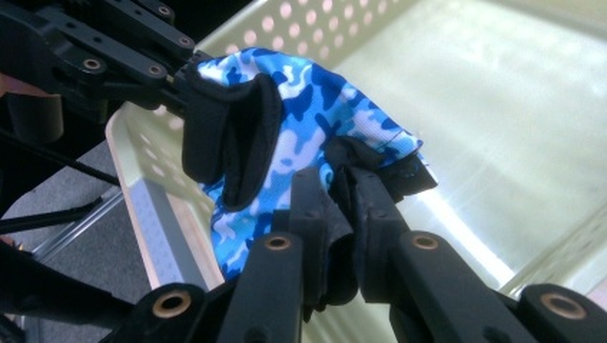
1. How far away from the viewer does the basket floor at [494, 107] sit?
around 19.4 cm
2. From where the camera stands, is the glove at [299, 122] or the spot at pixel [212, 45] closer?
the glove at [299, 122]
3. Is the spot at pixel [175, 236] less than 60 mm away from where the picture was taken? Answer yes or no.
no
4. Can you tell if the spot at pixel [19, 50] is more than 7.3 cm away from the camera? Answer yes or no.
yes
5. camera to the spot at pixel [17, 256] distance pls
around 32.4 cm
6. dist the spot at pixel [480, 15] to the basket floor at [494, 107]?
around 8.7 cm
